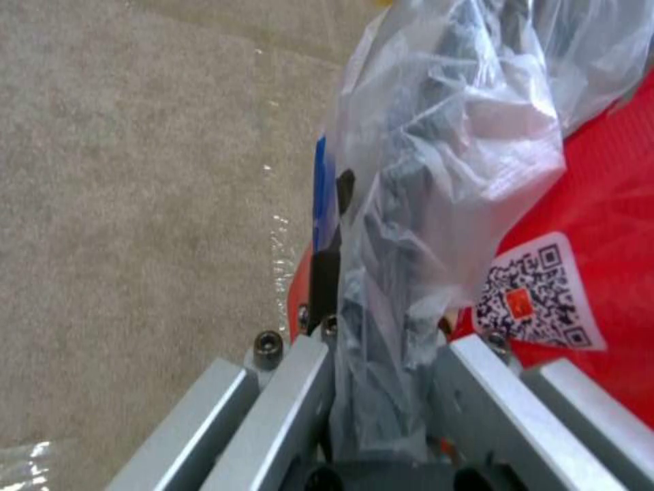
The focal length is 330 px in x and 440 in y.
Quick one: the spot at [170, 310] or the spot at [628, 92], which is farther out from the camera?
The spot at [170, 310].

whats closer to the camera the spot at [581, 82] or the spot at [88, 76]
The spot at [581, 82].

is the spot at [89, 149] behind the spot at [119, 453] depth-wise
Yes.

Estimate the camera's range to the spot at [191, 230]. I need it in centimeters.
About 48.8 centimetres.

